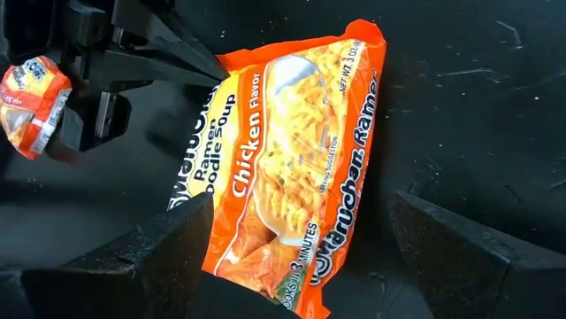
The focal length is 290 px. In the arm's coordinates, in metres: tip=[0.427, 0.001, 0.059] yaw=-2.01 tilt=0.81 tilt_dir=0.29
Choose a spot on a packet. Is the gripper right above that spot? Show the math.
Packet: at (283, 177)
Going straight down, the gripper lands at: (330, 208)
Offset right in the image ≈ -0.020 m
Offset up in the image ≈ 0.015 m
Image right, in the arm's axes = (cos(yaw), sin(yaw)) = (cos(-2.01), sin(-2.01)) = (-0.425, -0.905)
Image up, in the arm's axes = (-sin(yaw), cos(yaw)) = (0.905, -0.425)
Move = offset right * image right + offset up * image up = -0.020 * (-0.425, -0.905) + 0.015 * (0.905, -0.425) = (0.022, 0.012) m
Goal = tip + move = (0.427, 0.001) + (0.022, 0.012) = (0.449, 0.013) m
Length of the move = sqrt(0.022^2 + 0.012^2) = 0.025 m
Lined up (within 0.02 m)? 0.025 >= 0.02, so no
